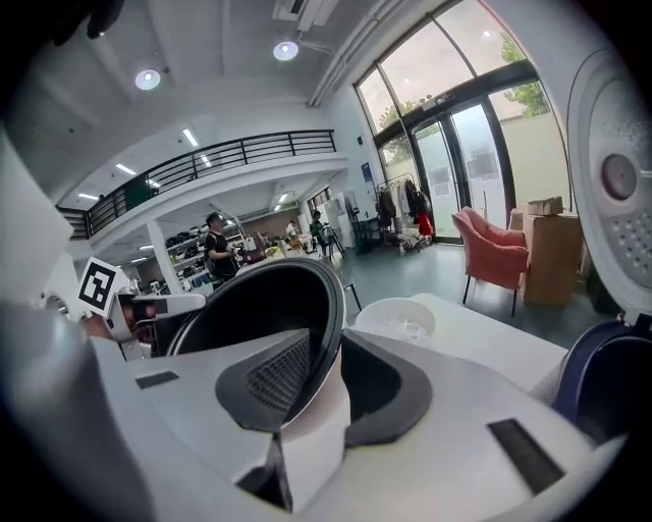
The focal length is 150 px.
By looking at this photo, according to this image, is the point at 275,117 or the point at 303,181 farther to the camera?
the point at 303,181

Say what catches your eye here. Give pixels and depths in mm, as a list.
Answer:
- tray (398, 321): 390 mm

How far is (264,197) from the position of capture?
532.7 centimetres

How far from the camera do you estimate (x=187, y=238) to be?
2.94 m

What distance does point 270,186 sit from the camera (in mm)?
4566

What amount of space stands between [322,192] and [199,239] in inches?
170.89

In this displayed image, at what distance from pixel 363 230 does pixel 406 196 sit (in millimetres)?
1614

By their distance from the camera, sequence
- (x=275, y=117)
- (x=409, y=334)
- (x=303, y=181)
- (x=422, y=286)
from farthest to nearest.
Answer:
(x=303, y=181) → (x=275, y=117) → (x=422, y=286) → (x=409, y=334)

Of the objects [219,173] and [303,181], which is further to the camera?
[303,181]

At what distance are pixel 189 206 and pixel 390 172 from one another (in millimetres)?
4913

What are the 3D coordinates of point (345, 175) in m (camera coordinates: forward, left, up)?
(4.225, -0.545, 2.312)

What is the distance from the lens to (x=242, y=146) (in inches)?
121.70

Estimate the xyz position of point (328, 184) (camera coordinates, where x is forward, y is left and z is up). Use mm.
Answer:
(5218, -45, 2519)

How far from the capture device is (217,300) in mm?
215

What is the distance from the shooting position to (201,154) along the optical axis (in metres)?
2.75

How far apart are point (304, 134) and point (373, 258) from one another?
379.6 cm

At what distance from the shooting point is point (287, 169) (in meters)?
3.44

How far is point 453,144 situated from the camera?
177.3 centimetres
